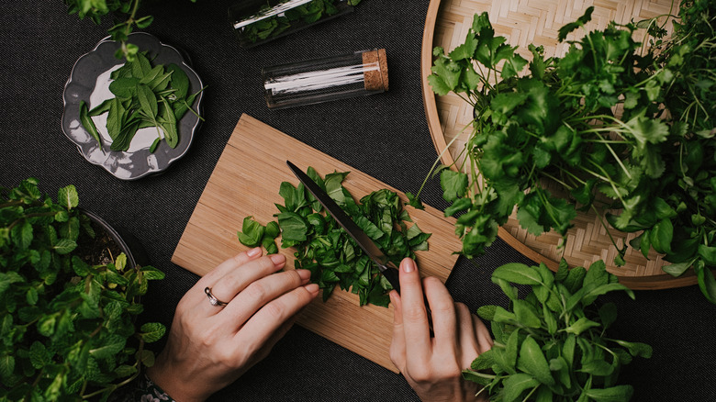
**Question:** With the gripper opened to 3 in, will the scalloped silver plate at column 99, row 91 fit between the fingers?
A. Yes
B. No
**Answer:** B

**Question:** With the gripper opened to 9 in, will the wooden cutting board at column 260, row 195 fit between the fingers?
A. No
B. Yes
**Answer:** B

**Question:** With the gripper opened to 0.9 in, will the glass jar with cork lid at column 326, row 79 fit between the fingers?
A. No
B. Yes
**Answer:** A

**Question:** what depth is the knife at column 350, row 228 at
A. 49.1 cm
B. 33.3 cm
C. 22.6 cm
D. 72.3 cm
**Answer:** A

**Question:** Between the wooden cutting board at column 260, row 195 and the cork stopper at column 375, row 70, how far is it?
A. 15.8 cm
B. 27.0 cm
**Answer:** A

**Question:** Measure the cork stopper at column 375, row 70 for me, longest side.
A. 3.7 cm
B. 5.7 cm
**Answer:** A

